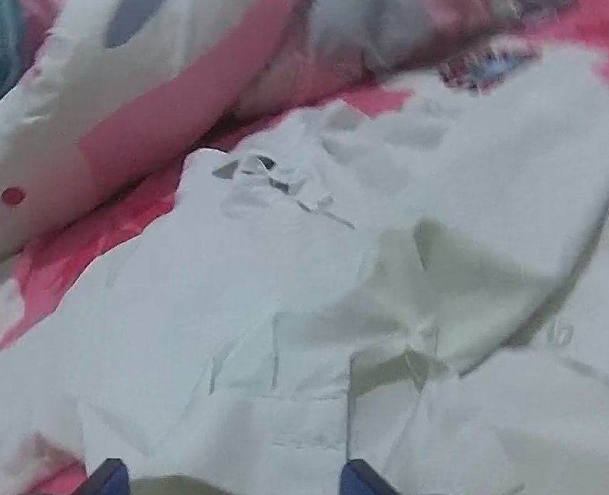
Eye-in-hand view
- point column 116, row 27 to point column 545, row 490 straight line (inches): 19
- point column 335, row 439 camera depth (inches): 8
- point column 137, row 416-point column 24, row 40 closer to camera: point column 137, row 416
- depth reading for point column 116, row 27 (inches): 19
